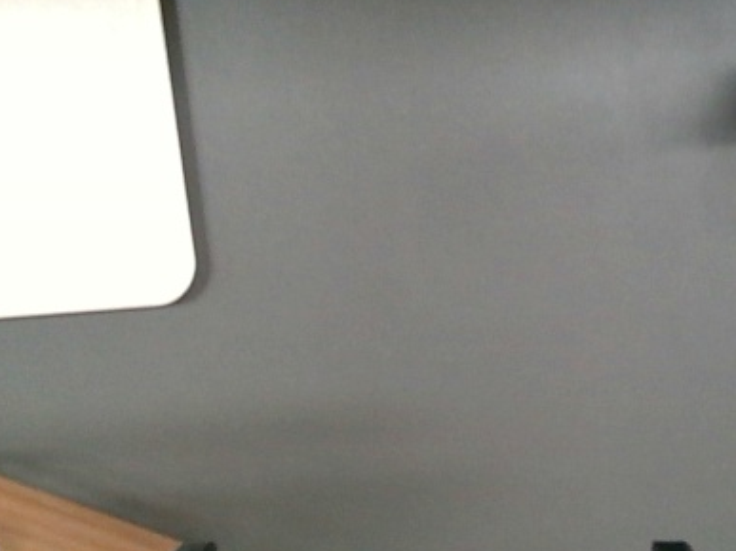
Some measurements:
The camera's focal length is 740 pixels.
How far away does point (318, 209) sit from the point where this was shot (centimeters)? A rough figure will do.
roughly 59 cm

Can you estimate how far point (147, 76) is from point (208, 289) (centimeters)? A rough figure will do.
roughly 17 cm

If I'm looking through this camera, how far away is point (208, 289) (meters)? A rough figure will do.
roughly 0.61 m

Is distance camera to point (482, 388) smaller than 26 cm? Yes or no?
no

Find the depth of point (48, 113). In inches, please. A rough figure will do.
roughly 24 in

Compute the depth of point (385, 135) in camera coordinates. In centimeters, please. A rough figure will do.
roughly 58 cm

